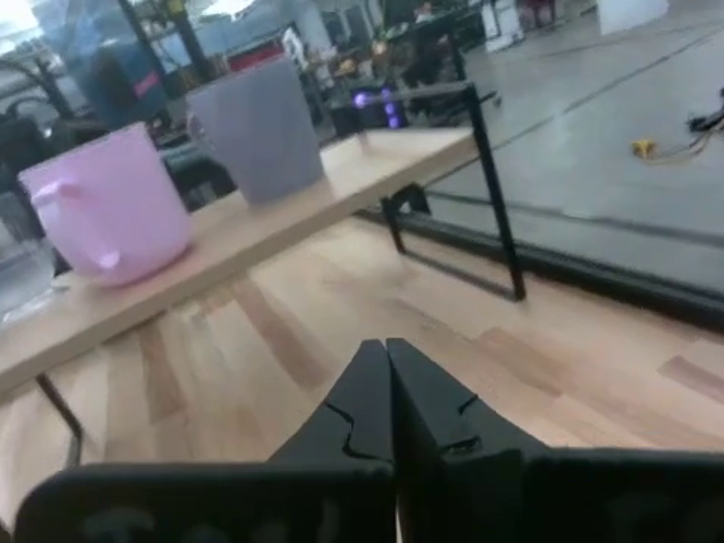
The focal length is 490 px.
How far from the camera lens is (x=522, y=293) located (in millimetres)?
418

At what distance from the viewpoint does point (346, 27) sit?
3.20 meters

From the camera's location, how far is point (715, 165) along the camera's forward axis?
2194 mm

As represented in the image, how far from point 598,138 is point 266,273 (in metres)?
2.80

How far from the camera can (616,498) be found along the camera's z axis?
0.120 feet

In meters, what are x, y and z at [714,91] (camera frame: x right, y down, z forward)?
(1.846, -0.949, 2.690)

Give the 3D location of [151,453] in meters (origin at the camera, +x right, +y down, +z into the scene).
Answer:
(-0.179, 0.154, 0.401)

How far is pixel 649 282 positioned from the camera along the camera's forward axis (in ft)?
1.19

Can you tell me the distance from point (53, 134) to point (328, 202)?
15.79 inches

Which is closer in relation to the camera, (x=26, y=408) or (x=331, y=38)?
(x=26, y=408)

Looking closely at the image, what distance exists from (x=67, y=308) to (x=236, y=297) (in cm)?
31.8

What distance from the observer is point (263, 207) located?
390mm

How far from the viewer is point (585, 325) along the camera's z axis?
0.36 m

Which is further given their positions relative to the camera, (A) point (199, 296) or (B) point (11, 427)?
(A) point (199, 296)

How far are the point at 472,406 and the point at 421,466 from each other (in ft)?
0.04

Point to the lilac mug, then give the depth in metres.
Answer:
(116, 204), 0.304 metres

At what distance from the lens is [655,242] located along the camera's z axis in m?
1.85

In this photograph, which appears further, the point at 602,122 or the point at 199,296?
the point at 602,122
